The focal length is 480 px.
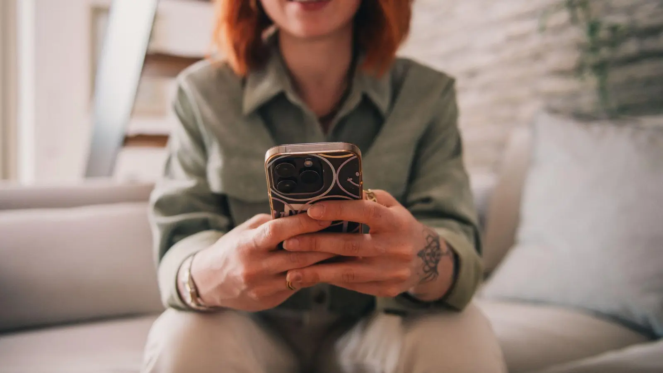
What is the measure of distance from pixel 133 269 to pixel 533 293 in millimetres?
868

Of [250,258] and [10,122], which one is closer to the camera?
[250,258]

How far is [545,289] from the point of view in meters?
1.02

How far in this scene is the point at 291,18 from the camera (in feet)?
2.58

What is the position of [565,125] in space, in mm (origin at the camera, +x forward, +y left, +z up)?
(1132, -548, 142)

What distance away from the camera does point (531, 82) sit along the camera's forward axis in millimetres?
1696

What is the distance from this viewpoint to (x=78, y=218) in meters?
1.07

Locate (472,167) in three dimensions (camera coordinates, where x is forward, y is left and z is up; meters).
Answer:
(1.99, -0.58, 0.08)

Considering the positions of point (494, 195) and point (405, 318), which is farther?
point (494, 195)

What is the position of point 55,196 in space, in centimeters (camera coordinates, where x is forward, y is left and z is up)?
(116, 66, -2)

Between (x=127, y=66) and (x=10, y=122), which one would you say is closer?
(x=127, y=66)

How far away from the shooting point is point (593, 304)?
3.15 ft

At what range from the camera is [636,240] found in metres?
0.92

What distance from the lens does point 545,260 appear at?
3.43 ft

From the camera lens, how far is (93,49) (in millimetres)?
3268

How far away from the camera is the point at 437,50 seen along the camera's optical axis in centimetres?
214

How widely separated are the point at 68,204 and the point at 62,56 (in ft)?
8.05

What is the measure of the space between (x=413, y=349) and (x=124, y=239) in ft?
2.37

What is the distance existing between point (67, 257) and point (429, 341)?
780mm

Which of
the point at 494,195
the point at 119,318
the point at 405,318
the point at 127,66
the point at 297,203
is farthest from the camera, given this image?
the point at 127,66

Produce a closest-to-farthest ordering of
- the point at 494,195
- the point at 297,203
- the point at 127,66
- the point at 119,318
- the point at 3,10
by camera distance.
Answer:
the point at 297,203 < the point at 119,318 < the point at 494,195 < the point at 127,66 < the point at 3,10

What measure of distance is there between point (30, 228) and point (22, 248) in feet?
0.16

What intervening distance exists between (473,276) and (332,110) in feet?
1.29
